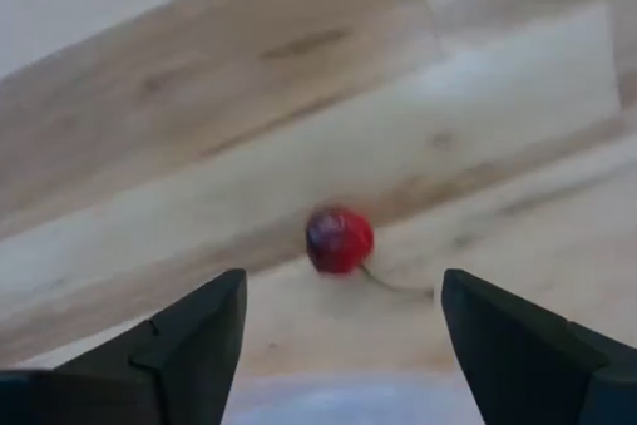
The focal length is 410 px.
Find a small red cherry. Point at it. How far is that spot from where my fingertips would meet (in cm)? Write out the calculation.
Where the fingertips would meet: at (354, 290), depth ~ 11.0 cm
Small red cherry: at (339, 238), depth ~ 12.3 cm
Forward = object depth - fingertip depth = 12.3 - 11.0 = 1.3 cm
Right of the fingertips ~ -0.3 cm
Down from the fingertips ~ -1.3 cm
Distance = sqrt(forward**2 + right**2 + down**2) = sqrt(1.3**2 + (-0.3)**2 + (-1.3)**2) = 1.9 cm
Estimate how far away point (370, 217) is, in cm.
13.7
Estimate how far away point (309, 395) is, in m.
0.163
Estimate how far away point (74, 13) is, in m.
0.112
